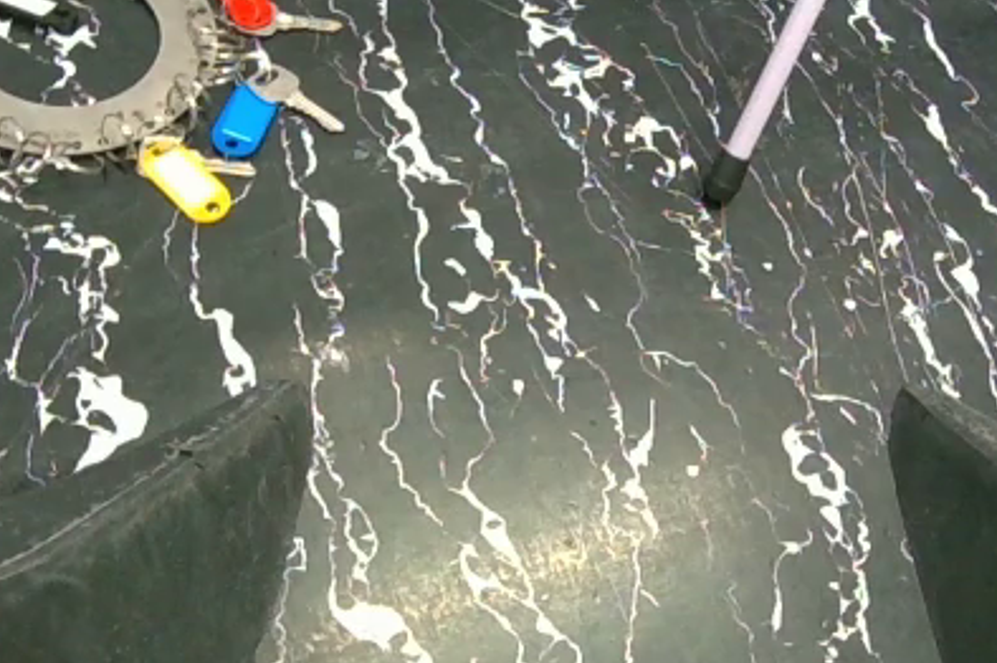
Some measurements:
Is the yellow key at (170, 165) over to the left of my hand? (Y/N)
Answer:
Y
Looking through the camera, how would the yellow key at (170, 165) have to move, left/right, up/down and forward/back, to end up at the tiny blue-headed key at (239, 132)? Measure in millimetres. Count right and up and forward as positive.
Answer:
26, 18, 17
